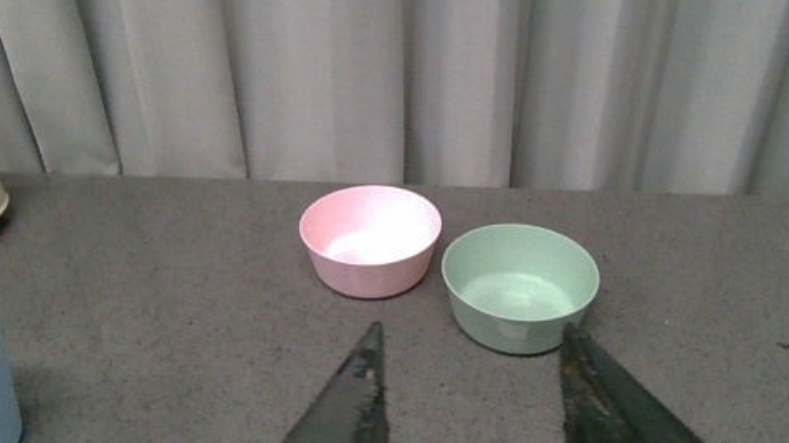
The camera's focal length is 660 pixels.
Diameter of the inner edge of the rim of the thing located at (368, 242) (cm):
11.4 cm
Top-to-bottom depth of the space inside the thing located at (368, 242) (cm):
4.6 cm
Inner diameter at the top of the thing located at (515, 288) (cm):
11.3 cm
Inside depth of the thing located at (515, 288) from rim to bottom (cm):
4.6 cm
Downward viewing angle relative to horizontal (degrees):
32°
